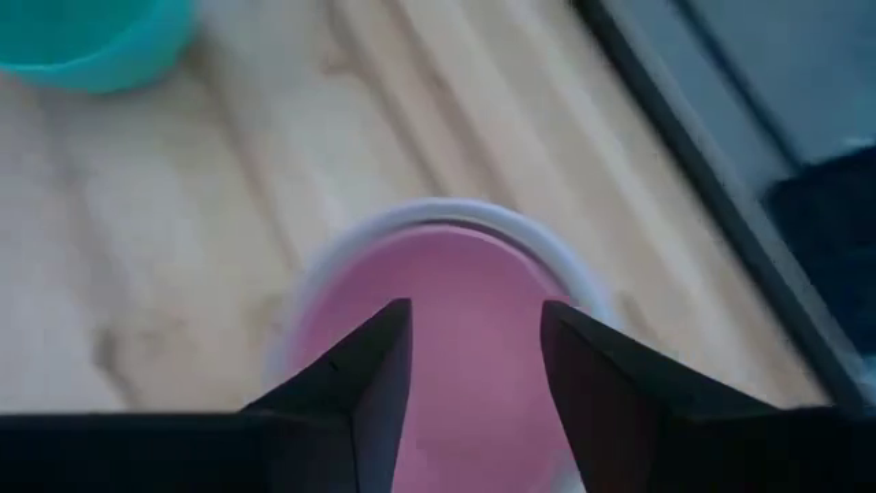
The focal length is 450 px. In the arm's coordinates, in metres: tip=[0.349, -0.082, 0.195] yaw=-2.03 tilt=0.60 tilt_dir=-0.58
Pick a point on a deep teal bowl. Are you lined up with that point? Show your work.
Deep teal bowl: at (80, 45)
Spot straight below the gripper: (432, 338)
Gap right in the picture ≈ -0.259 m
Gap up in the picture ≈ 0.213 m
Picture right, in the arm's axes = (cos(yaw), sin(yaw)) = (cos(-2.03), sin(-2.03)) = (-0.443, -0.896)
Picture up, in the arm's axes = (-sin(yaw), cos(yaw)) = (0.896, -0.443)
Move = gap right × picture right + gap up × picture up = -0.259 × (-0.443, -0.896) + 0.213 × (0.896, -0.443) = (0.306, 0.138) m
Goal = tip + move = (0.349, -0.082) + (0.306, 0.138) = (0.655, 0.056) m
Length of the move = √(0.306² + 0.138²) = 0.336 m
Lined up (within 0.02 m)? 0.336 ≥ 0.02, so no
